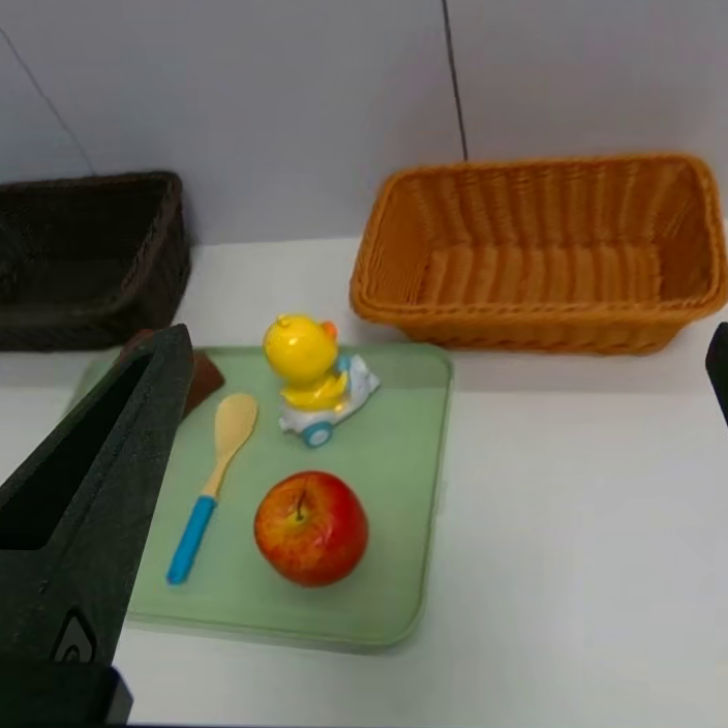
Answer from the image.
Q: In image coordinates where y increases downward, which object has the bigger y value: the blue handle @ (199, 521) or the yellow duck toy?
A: the blue handle
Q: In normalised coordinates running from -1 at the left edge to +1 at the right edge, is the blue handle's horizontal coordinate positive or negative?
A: negative
